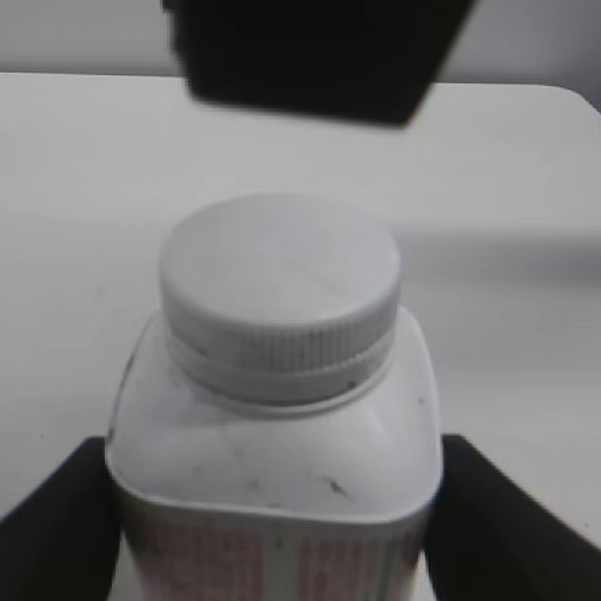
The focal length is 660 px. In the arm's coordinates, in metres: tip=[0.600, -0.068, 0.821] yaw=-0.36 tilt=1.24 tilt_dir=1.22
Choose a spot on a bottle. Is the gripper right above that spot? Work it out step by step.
Bottle: at (270, 531)
Where the gripper would land: (270, 467)
Offset right in the image ≈ 0.001 m
Offset up in the image ≈ -0.019 m
Image right, in the arm's axes = (cos(yaw), sin(yaw)) = (cos(-0.36), sin(-0.36)) = (0.936, -0.352)
Image up, in the arm's axes = (-sin(yaw), cos(yaw)) = (0.352, 0.936)
Move = offset right * image right + offset up * image up = 0.001 * (0.936, -0.352) + (-0.019) * (0.352, 0.936) = (-0.006, -0.018) m
New position = tip + move = (0.600, -0.068) + (-0.006, -0.018) = (0.594, -0.086) m
Distance to move = sqrt((-0.006)^2 + (-0.018)^2) = 0.019 m
Lined up (within 0.02 m)? 0.019 < 0.02, so yes
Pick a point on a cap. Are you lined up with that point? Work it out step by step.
Cap: at (281, 281)
Where the gripper would land: (270, 467)
Offset right in the image ≈ 0.002 m
Offset up in the image ≈ 0.002 m
Image right, in the arm's axes = (cos(yaw), sin(yaw)) = (cos(-0.36), sin(-0.36)) = (0.936, -0.352)
Image up, in the arm's axes = (-sin(yaw), cos(yaw)) = (0.352, 0.936)
Move = offset right * image right + offset up * image up = 0.002 * (0.936, -0.352) + 0.002 * (0.352, 0.936) = (0.003, 0.001) m
New position = tip + move = (0.600, -0.068) + (0.003, 0.001) = (0.603, -0.067) m
Distance to move = sqrt(0.003^2 + 0.001^2) = 0.003 m
Lined up (within 0.02 m)? 0.003 < 0.02, so yes
